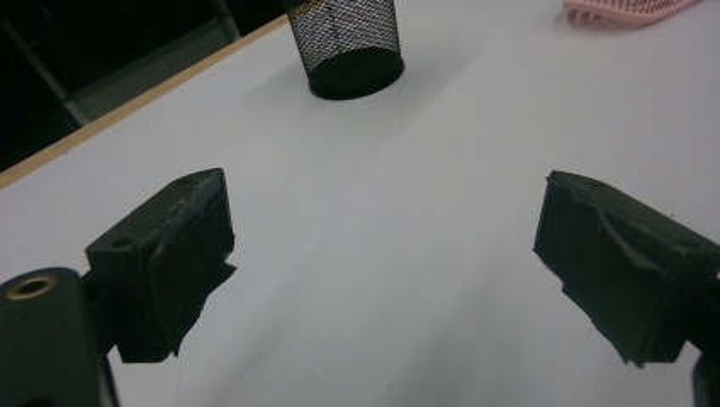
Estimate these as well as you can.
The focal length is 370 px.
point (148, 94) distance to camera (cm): 44
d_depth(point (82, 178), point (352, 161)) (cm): 6
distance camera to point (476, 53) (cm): 31
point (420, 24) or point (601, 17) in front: point (601, 17)
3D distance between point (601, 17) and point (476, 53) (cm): 11
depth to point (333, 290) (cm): 17
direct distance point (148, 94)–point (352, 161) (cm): 34
